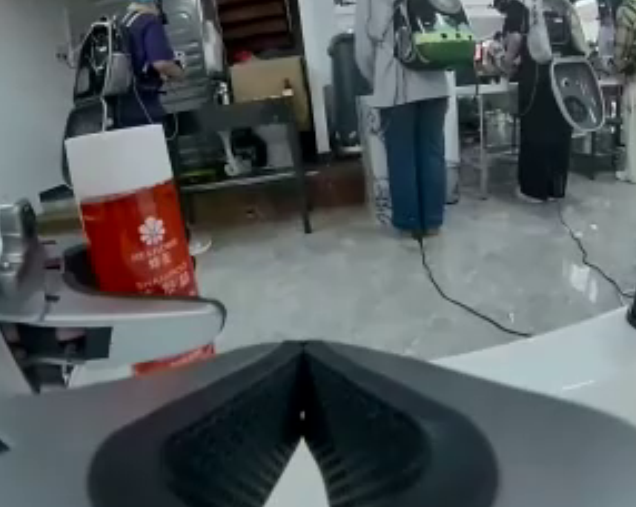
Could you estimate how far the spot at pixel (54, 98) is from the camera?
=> Its depth is about 2.707 m.
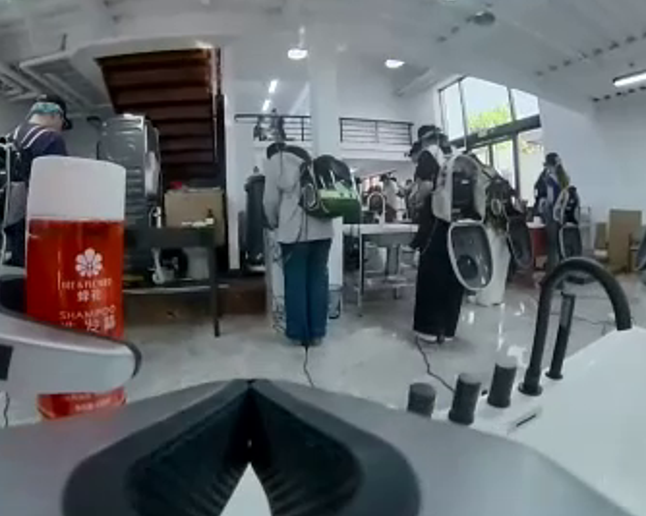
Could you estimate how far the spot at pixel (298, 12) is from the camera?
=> Its depth is about 2.189 m.
